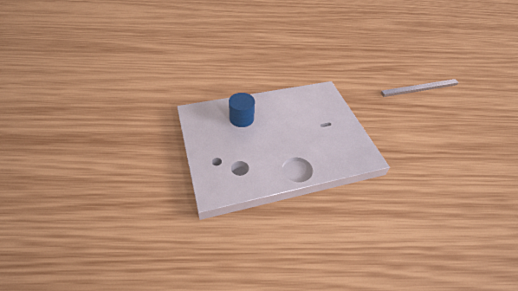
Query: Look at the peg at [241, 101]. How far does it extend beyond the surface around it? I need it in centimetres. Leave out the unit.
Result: 2.8
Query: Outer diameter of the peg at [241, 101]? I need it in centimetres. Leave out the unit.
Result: 3.0
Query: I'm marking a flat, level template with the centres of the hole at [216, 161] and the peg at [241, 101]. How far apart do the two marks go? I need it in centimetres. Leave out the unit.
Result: 7.1
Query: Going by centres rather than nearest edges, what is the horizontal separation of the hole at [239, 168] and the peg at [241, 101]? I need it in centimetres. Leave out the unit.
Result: 7.4
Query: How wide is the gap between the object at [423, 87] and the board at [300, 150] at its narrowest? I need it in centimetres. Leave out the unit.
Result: 6.7
